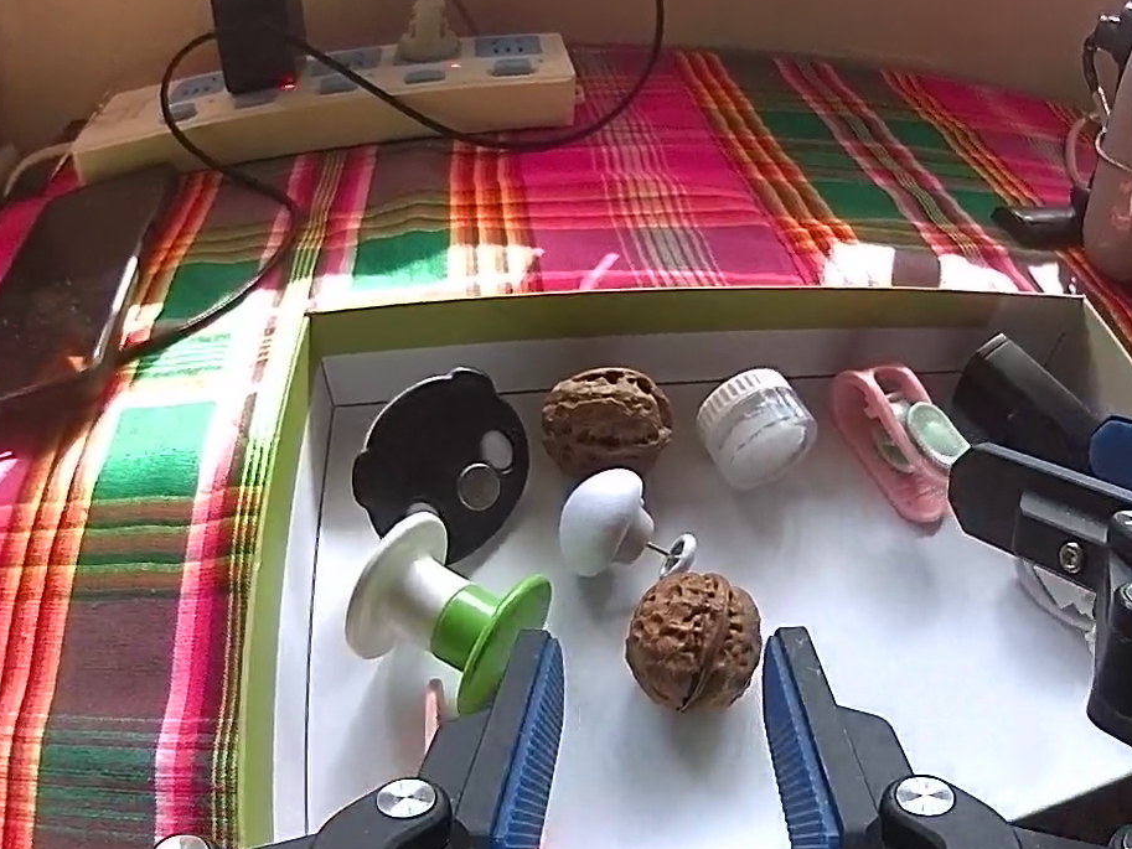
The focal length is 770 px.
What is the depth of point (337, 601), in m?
0.17
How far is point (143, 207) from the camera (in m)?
0.26
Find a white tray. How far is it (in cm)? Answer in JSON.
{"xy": [924, 624], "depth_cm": 18.2}
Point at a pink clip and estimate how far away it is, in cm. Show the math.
Position in the image: (862, 394)
Edges: (872, 368), (907, 519)
Span in the image = √((907 − 872)² + (519 − 368)²) = 155 px
True span ≈ 4.3 cm
Distance from the camera = focal length × true span ÷ span in the image = 770 × 4.3 ÷ 155 = 21.4 cm
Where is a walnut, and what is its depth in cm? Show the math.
Position in the image: (697, 630)
Edges: (694, 573), (694, 709)
Span in the image = 709 − 573 = 136 px
True span ≈ 2.8 cm
Distance from the camera = focal length × true span ÷ span in the image = 770 × 2.8 ÷ 136 = 15.9 cm
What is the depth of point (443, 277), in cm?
24.7
